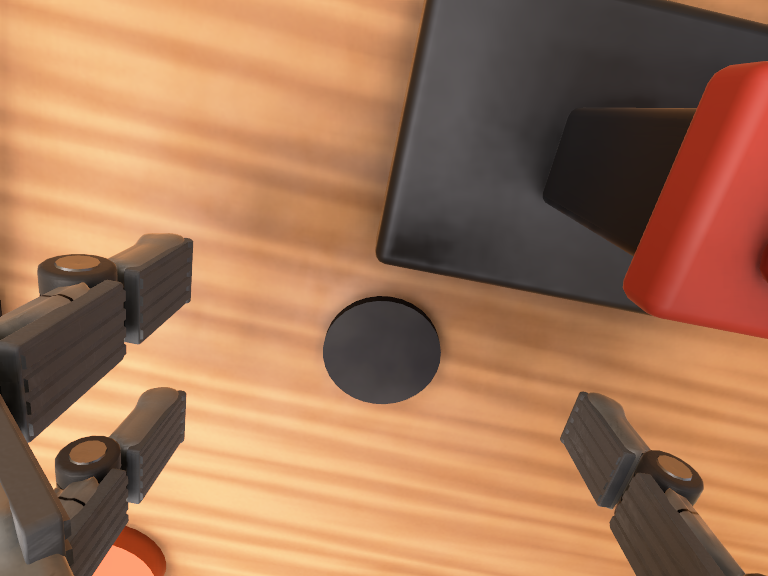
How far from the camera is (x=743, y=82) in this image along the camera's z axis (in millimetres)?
60

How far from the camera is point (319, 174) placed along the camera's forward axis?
163mm

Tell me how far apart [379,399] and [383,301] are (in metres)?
0.045

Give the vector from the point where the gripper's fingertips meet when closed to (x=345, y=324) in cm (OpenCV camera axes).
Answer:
(-1.5, -1.7, 2.8)

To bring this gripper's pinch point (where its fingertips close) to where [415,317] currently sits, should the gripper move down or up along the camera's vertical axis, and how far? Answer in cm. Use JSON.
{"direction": "up", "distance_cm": 1.9}

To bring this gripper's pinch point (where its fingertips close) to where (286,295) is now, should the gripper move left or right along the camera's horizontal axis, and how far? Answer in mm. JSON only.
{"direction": "left", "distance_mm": 39}

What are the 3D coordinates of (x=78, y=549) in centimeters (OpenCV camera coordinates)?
(-6.9, 5.9, 10.2)

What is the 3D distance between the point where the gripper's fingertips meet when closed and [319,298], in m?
0.048

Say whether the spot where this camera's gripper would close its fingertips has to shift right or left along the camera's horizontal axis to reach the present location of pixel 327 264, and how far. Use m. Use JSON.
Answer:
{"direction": "left", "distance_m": 0.022}

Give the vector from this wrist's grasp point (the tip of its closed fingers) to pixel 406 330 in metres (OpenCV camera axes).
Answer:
(0.009, -0.014, 0.029)

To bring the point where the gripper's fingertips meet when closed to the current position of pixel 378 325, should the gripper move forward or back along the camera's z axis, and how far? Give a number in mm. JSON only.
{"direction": "forward", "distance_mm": 28}

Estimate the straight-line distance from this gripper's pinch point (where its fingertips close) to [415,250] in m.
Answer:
0.045

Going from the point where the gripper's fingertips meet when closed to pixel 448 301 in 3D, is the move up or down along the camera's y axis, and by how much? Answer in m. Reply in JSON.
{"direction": "up", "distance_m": 0.026}

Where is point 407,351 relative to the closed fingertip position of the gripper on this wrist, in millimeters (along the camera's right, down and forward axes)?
(10, -5, 33)

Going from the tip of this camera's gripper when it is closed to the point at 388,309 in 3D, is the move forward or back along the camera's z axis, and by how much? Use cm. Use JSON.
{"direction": "forward", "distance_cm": 2.6}

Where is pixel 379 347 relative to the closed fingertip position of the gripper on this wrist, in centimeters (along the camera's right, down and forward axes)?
(-0.2, -0.7, 3.2)

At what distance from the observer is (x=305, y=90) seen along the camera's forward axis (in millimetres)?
152

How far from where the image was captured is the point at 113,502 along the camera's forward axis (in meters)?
0.114

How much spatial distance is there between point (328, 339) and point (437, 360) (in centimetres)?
4.5

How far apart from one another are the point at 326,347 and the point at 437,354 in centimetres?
4.5
